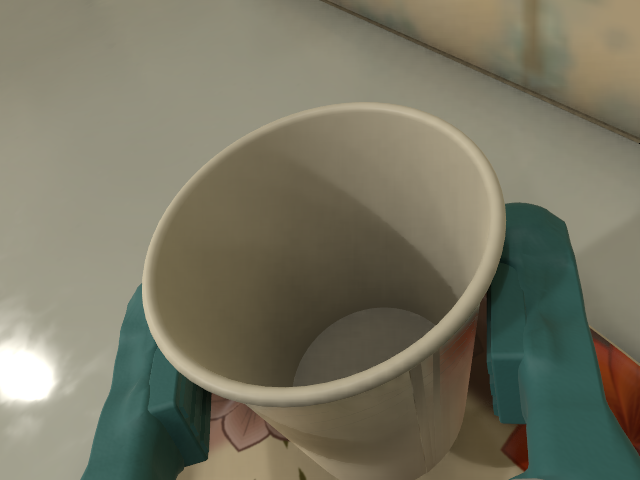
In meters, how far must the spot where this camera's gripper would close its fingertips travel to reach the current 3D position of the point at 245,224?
0.029

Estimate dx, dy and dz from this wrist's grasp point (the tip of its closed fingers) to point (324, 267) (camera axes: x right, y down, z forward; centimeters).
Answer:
(-0.3, -0.1, 3.4)

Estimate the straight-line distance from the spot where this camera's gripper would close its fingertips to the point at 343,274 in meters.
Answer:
0.037

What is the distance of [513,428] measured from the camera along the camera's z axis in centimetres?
16.8

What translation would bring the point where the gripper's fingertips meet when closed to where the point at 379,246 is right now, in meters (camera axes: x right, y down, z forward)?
(0.012, -0.007, 0.029)

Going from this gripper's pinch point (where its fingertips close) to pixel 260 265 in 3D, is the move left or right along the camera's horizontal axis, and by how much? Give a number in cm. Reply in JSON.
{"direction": "left", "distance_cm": 2.0}

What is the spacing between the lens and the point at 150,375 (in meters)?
0.099

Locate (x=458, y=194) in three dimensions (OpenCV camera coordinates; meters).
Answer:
(0.030, -0.010, 0.116)

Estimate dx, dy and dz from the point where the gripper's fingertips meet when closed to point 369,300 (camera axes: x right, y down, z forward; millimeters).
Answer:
(11, 10, 45)

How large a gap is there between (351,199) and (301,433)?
0.062 metres

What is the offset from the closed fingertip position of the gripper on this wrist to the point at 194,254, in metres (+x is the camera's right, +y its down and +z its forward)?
(-0.032, -0.006, -0.002)

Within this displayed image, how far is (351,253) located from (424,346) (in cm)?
7.6

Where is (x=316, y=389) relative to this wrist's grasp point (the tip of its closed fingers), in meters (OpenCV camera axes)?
(-0.005, 0.013, -0.044)

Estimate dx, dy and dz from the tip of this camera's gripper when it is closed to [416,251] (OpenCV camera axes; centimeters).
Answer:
(2.1, -0.6, 2.3)

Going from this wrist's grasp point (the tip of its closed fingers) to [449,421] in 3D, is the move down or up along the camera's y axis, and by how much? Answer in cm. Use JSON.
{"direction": "down", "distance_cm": 3.2}

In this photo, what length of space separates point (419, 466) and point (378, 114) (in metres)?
0.084

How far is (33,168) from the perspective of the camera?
1.167 feet

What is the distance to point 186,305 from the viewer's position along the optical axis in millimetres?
113

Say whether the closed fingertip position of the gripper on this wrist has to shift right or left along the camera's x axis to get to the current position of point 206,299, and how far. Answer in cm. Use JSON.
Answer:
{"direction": "left", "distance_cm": 3.0}

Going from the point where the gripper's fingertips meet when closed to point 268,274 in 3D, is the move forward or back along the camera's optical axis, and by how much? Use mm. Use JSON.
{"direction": "forward", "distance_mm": 22}
